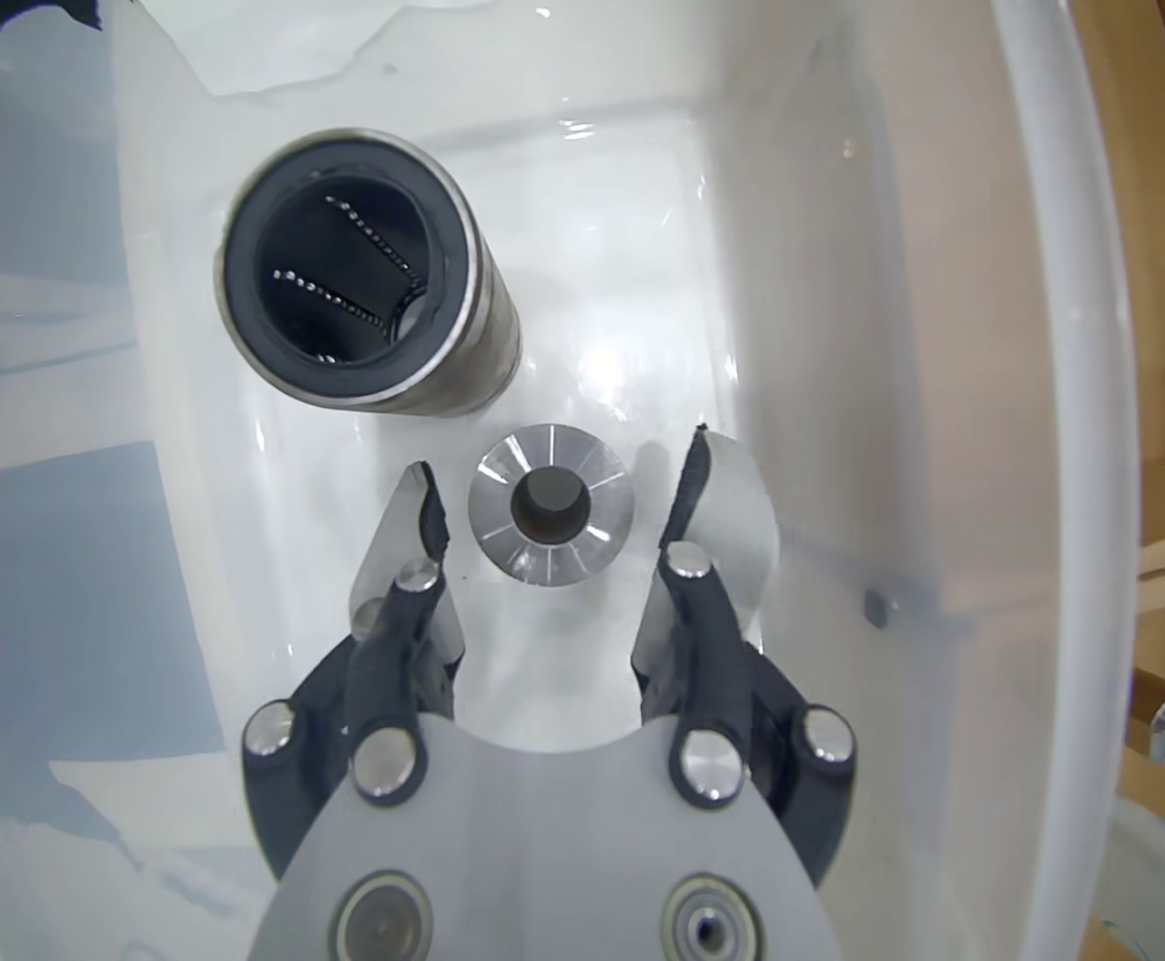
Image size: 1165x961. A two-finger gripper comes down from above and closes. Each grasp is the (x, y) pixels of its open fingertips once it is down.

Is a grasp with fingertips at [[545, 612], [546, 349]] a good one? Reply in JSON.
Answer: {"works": false, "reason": "blocked"}

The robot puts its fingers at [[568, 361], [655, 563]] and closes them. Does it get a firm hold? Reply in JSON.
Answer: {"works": false, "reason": "blocked"}

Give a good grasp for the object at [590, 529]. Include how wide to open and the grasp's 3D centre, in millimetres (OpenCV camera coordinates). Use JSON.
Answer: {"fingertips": [[441, 539], [671, 440]], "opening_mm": 74, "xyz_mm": [-4, 9, 129]}

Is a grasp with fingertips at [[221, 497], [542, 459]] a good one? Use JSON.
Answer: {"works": false, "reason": "slips"}

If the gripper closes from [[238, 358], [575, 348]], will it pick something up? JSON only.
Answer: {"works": true}

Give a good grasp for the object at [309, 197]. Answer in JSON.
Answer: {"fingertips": [[317, 432], [486, 181]]}

